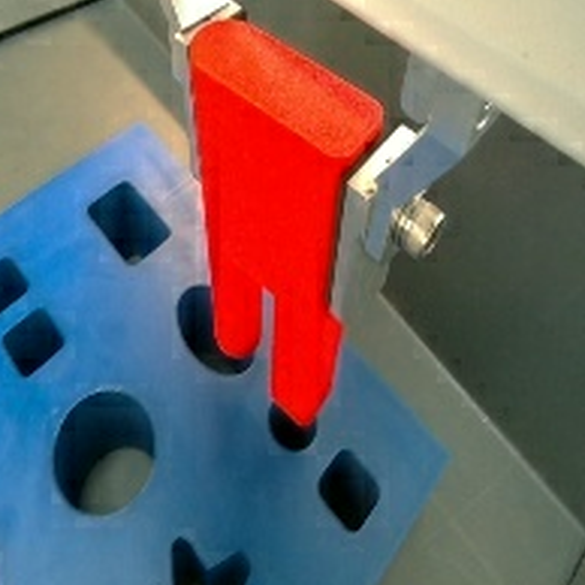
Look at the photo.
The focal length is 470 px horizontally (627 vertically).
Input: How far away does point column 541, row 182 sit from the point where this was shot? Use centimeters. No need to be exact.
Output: approx. 24 centimeters
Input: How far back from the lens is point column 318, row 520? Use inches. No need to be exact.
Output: approx. 8 inches
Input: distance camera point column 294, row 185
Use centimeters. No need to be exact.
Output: approx. 11 centimeters
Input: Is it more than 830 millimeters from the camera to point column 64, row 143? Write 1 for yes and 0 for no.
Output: 0
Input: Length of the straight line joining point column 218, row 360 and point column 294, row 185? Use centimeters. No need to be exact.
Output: approx. 17 centimeters
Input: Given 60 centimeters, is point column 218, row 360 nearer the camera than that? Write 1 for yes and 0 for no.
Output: 1
